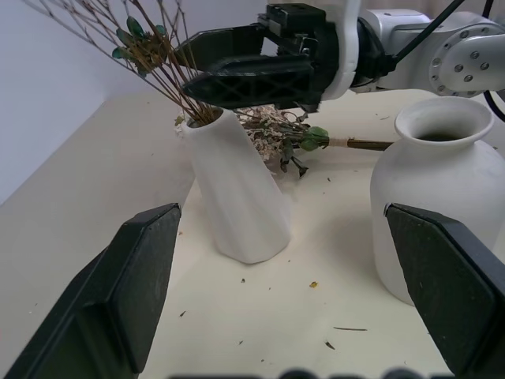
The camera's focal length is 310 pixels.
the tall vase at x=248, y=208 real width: 6.2 cm.
